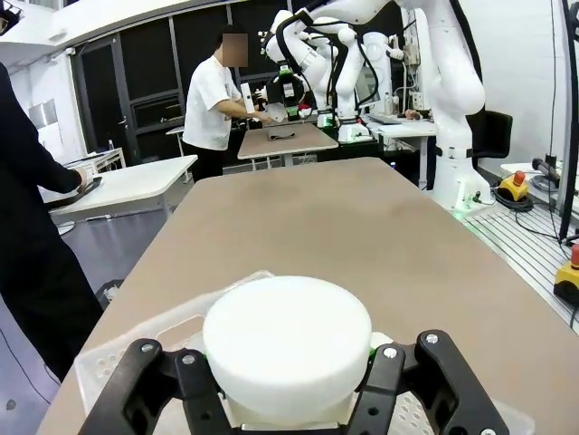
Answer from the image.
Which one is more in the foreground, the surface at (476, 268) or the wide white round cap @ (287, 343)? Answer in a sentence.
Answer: I'd say the wide white round cap @ (287, 343).
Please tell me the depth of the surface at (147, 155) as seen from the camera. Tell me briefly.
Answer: Roughly 4.43 metres from the viewpoint.
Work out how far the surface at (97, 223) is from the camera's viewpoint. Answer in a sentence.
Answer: The surface at (97, 223) sits about 3.53 metres away.
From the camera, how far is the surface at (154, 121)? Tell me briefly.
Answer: Roughly 4.23 metres from the viewpoint.
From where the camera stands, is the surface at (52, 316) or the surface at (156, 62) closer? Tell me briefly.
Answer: the surface at (52, 316)
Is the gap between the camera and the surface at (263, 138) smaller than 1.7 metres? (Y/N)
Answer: N
